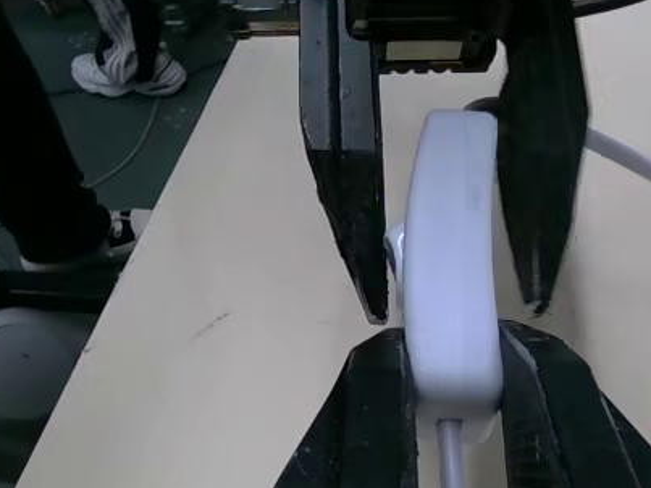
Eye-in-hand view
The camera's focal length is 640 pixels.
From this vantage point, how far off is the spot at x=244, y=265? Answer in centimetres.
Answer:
24.7 cm
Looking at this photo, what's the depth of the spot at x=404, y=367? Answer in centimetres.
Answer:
8.0 cm
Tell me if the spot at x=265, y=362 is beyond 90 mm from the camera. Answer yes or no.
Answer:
Yes
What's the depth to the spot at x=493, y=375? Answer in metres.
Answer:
0.081 m
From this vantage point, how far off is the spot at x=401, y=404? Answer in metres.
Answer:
0.072 m
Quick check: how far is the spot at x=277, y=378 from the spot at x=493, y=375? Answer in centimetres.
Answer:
14.1 cm
